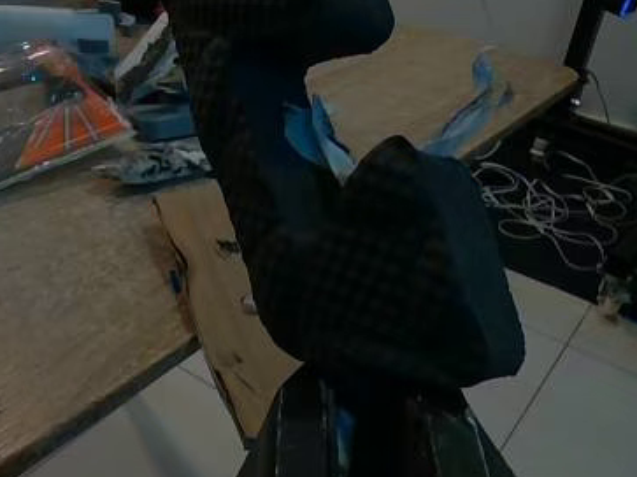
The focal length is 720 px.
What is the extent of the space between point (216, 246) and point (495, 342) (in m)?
0.25

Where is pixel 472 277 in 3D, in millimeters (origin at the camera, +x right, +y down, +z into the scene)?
(18, 5, 86)

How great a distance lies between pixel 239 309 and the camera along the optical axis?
294 mm

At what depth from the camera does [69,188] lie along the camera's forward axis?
0.38 metres

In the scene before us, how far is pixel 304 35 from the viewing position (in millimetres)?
109

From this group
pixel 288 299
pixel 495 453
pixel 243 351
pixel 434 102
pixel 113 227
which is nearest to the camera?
pixel 495 453

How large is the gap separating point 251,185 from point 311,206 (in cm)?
1.0

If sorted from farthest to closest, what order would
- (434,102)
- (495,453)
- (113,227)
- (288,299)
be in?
1. (434,102)
2. (113,227)
3. (288,299)
4. (495,453)

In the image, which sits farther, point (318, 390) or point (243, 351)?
point (243, 351)

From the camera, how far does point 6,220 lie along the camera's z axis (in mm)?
353

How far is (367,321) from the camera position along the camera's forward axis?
91 mm

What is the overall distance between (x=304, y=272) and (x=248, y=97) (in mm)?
33

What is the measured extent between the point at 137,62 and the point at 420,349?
0.40 metres

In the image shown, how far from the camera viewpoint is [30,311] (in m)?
0.30

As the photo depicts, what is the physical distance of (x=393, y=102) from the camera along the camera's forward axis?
0.52m

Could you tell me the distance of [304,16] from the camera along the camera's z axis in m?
0.11

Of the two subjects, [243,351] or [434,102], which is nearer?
[243,351]

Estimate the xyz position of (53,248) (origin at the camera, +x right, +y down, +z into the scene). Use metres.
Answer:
(-0.125, 0.005, 0.335)

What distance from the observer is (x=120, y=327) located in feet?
0.96

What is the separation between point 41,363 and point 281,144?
7.72 inches

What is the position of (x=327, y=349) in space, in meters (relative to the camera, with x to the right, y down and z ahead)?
(0.001, 0.015, 0.095)

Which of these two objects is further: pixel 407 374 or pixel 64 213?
pixel 64 213

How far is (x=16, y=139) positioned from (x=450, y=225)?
365mm
